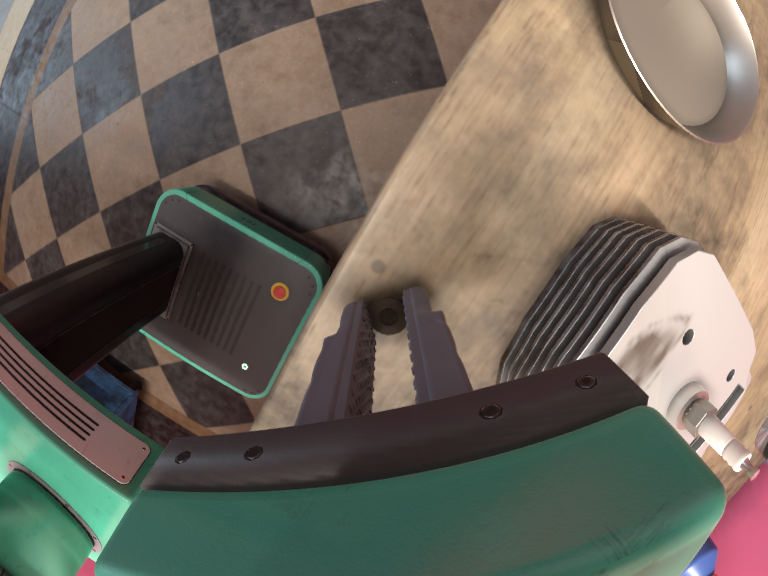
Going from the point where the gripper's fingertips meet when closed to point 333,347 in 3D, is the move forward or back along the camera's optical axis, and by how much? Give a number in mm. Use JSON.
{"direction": "back", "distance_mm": 49}

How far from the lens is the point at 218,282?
86.5cm

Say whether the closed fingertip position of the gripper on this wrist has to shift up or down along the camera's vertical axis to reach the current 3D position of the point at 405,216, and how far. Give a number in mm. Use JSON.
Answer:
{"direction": "up", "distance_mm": 50}

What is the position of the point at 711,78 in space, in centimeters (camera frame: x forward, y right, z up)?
(13.8, 21.9, 14.0)

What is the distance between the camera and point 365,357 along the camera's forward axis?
14.6 centimetres

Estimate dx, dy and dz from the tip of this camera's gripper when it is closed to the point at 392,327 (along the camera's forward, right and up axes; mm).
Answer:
(0, 2, -6)

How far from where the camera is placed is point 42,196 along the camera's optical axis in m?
1.014

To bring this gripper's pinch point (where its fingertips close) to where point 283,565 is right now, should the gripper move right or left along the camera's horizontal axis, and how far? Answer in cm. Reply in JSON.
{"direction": "left", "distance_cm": 1.7}

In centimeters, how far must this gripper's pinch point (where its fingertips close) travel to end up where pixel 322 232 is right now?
93.4

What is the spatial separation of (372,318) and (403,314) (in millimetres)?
16

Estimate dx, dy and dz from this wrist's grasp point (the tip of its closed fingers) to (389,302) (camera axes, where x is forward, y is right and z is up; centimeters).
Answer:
(-0.4, 0.0, 0.7)

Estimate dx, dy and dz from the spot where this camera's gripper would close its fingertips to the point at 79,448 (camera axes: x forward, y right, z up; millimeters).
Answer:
(35, -280, -132)

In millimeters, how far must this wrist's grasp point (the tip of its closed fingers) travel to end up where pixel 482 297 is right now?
52

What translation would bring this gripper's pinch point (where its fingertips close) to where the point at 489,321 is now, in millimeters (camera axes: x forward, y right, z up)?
(9, 56, -4)

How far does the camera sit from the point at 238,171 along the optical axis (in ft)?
3.341

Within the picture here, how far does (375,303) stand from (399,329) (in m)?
0.019

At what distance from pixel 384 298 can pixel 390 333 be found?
2.0 centimetres

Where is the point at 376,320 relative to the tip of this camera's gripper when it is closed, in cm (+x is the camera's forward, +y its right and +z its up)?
(-0.1, -0.6, -0.2)

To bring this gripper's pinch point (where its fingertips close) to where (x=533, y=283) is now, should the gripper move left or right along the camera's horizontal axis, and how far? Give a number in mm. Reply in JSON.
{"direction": "right", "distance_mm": 80}

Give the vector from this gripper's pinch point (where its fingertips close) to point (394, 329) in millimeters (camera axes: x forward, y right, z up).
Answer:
(0, 3, -7)
